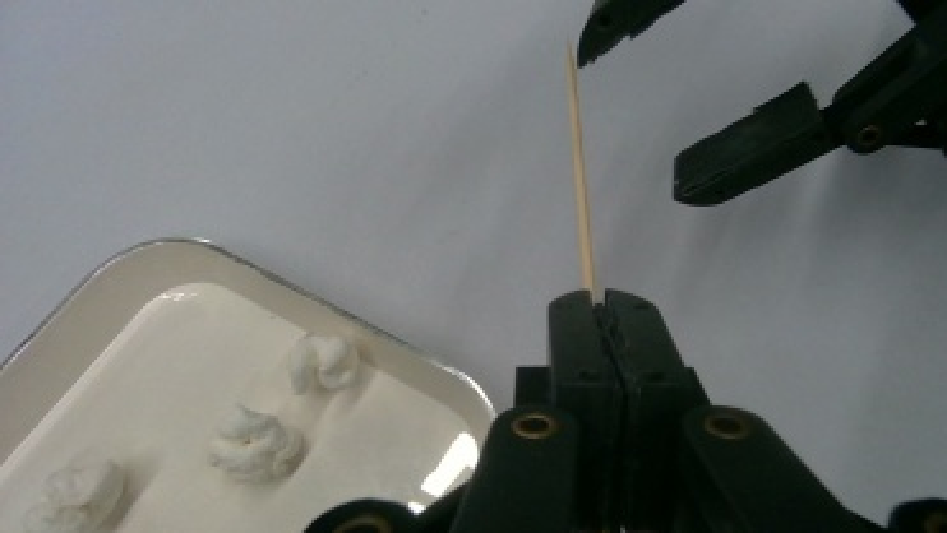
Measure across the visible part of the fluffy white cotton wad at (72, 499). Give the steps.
True span ≈ 1.8 cm
Opposite edges: (59, 473), (89, 532)
Span in pixels = √((89 - 59)² + (532 - 473)²) = 66 px
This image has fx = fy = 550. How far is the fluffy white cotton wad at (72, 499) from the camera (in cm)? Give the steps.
Distance = focal length · true span / span in pixels = 550 · 1.8 / 66 = 15.0 cm
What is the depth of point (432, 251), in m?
0.196
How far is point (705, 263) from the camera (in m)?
0.192
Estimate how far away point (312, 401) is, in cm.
17.3
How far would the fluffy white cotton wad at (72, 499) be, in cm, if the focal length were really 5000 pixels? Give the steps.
Distance = focal length · true span / span in pixels = 5000 · 1.8 / 66 = 136.4 cm
